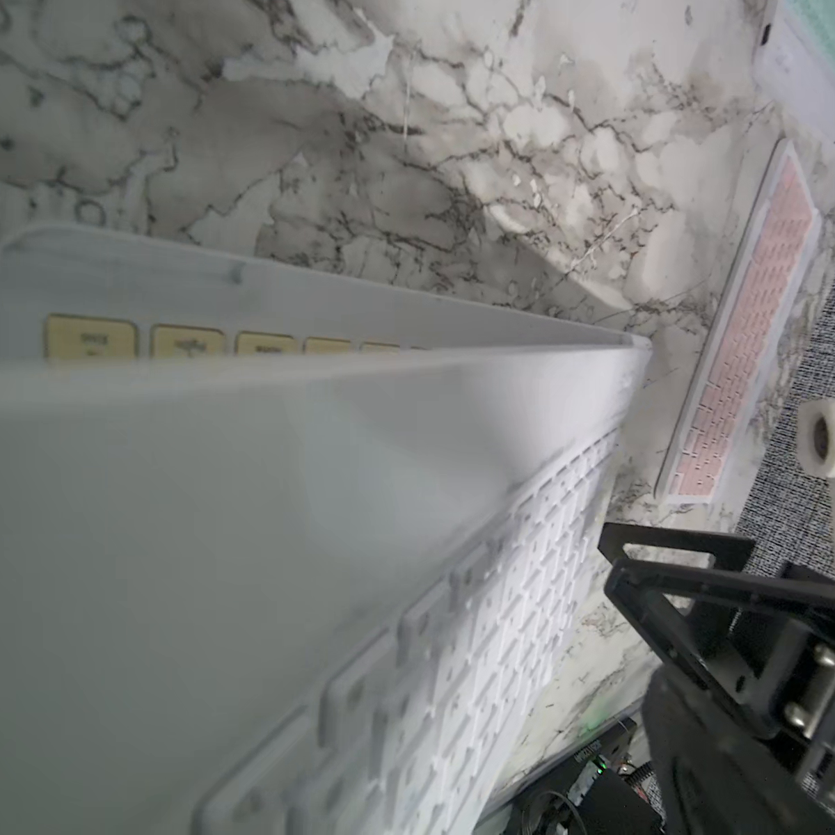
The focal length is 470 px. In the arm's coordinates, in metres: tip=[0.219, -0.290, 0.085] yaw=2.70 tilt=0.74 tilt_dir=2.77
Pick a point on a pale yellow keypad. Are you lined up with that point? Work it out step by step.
Pale yellow keypad: pixel (173, 340)
Spot straight below the gripper: (275, 525)
Error right in the image ≈ -0.019 m
Error up in the image ≈ 0.059 m
Image right, in the arm's axes = (cos(yaw), sin(yaw)) = (cos(2.70), sin(2.70)) = (-0.904, 0.427)
Image up, in the arm's axes = (-sin(yaw), cos(yaw)) = (-0.427, -0.904)
Move = error right × image right + error up × image up = -0.019 × (-0.904, 0.427) + 0.059 × (-0.427, -0.904) = (-0.008, -0.061) m
New position = tip + move = (0.219, -0.290) + (-0.008, -0.061) = (0.211, -0.351) m
Length of the move = √((-0.008)² + (-0.061)²) = 0.062 m
Lined up (within 0.02 m)? 0.062 ≥ 0.02, so no
